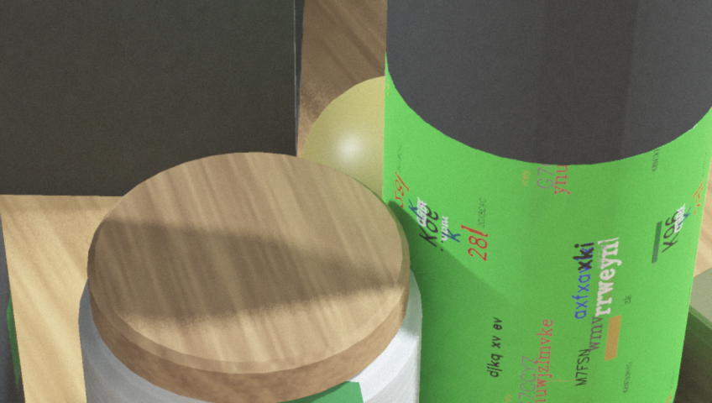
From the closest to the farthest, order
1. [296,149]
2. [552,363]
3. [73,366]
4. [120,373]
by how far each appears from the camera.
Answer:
[120,373] → [552,363] → [73,366] → [296,149]

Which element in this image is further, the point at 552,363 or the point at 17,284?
the point at 17,284

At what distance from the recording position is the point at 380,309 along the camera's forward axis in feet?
1.788

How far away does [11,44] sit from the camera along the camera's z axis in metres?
0.722

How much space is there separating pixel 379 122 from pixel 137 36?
0.287ft

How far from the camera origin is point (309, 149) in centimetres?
71.2

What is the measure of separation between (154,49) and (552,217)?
0.696 ft

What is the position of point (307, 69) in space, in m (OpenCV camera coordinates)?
(-0.018, -0.049, 0.821)

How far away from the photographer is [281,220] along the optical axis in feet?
1.868

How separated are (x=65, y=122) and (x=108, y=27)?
1.73 inches

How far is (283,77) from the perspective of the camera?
0.730 metres

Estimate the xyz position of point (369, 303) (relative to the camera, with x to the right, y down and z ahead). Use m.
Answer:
(0.003, 0.025, 0.546)

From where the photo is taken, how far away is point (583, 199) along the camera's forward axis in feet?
1.804

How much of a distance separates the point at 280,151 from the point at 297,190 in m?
0.174

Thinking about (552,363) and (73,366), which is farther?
(73,366)

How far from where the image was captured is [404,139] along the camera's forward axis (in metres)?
0.568

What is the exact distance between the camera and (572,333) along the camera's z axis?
581 mm

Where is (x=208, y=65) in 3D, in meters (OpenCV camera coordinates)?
(-0.049, -0.045, 0.727)

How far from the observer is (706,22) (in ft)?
1.742

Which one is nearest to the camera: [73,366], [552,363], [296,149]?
[552,363]

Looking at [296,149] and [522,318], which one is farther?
[296,149]
